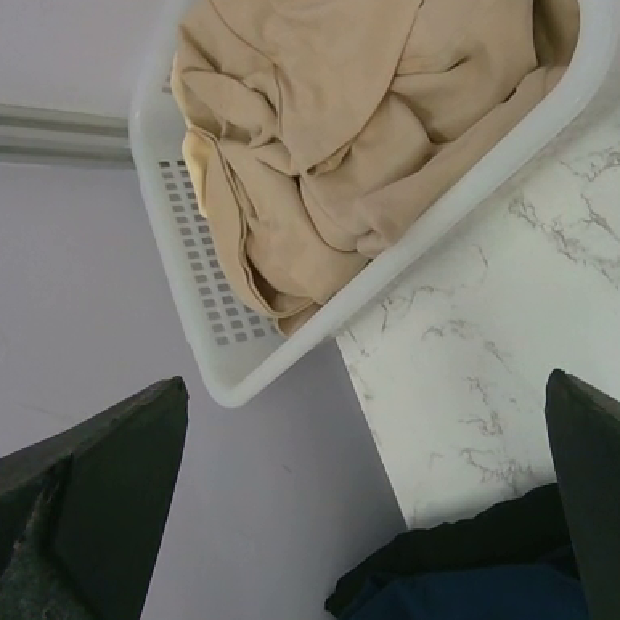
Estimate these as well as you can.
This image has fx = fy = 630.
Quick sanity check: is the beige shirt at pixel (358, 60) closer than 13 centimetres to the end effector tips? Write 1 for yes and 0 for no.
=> 0
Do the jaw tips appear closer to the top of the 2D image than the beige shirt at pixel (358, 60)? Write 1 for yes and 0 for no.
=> 0
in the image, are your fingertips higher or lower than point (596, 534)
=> higher
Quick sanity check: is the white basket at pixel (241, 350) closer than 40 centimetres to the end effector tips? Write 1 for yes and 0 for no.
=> 1
